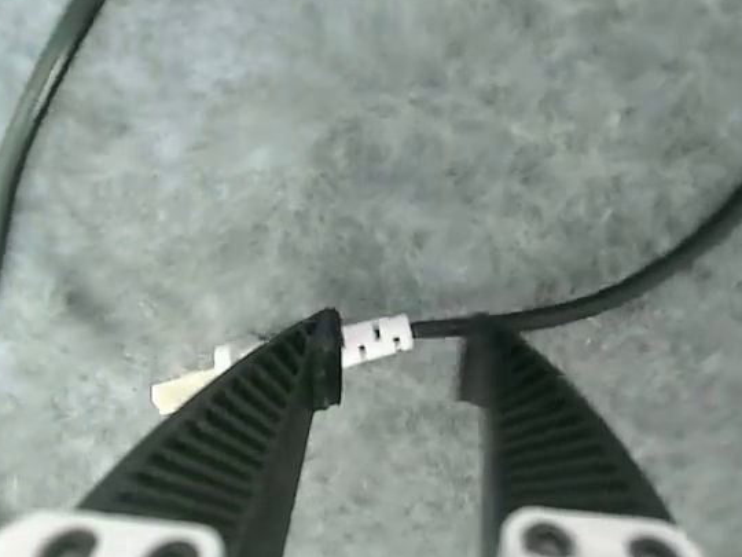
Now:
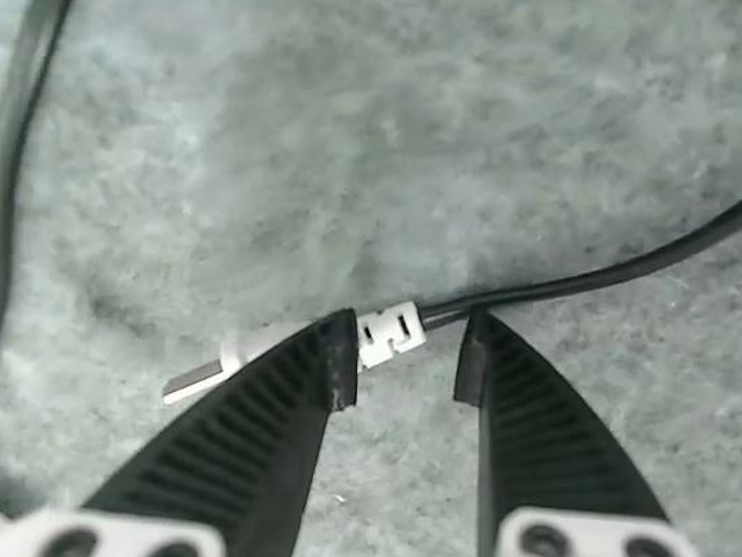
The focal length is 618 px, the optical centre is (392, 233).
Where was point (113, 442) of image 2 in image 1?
[66, 439]
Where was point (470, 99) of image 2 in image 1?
[411, 136]
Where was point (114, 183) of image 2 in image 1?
[103, 186]
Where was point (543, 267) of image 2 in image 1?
[472, 295]
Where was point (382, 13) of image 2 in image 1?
[341, 58]
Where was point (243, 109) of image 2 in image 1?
[220, 129]
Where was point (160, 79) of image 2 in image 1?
[154, 99]
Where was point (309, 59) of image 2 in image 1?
[279, 92]
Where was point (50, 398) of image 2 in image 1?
[15, 387]
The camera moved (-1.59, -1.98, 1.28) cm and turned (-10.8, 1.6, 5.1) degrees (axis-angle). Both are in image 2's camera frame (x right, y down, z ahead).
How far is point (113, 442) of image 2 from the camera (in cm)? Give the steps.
In image 1: (66, 439)
Lens distortion: small
Corrected for the turn = (66, 439) rotated by (10.8, -1.6, -5.1) degrees = (74, 345)
Parallax in y = 345 - 442 = -97 px
Pixels from centre = 345 - 233 = 112 px
Depth = (focal length × move down - pixels from centre × move ahead) / parallax = (618 × (-1.98) - 112 × 1.28) / (-97) = (-1223.64 - 143.36) / (-97) = -1367 / (-97) = 14.1 cm
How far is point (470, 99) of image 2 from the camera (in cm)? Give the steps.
In image 1: (411, 136)
Lens distortion: small
Corrected for the turn = (411, 136) rotated by (10.8, -1.6, -5.1) degrees = (380, 11)
Parallax in x = 380 - 470 = -90 px
Pixels from centre = 380 - 392 = -12 px
Depth = (focal length × move right - pixels from centre × move ahead) / parallax = (618 × (-1.59) - (-12) × 1.28) / (-90) = (-982.62 - (-15.36)) / (-90) = -967.26 / (-90) = 10.7 cm
